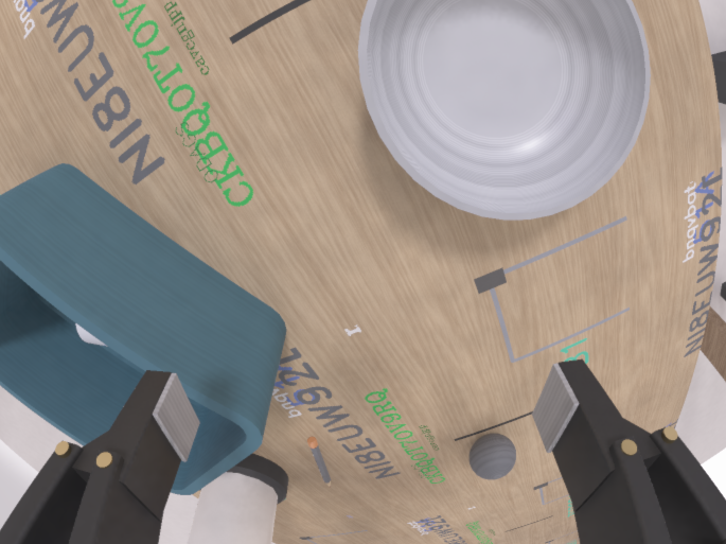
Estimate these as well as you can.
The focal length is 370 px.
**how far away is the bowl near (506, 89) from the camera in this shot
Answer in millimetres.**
~146 mm

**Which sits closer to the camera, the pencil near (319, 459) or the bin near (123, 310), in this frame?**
The bin

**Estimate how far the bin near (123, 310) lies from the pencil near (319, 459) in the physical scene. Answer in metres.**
~0.217 m

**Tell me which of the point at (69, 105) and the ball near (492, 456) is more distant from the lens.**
The ball near (492, 456)

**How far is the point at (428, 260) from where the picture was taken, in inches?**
~7.7 in

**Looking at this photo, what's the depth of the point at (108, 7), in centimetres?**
~12.0 cm

